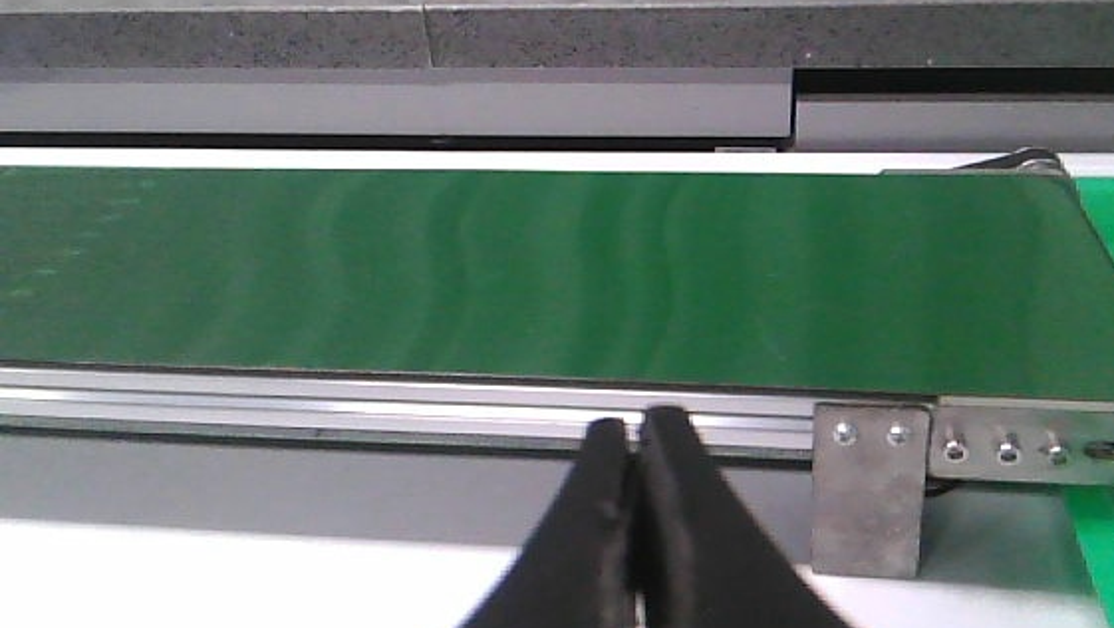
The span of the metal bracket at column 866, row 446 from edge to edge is 0.03 m.
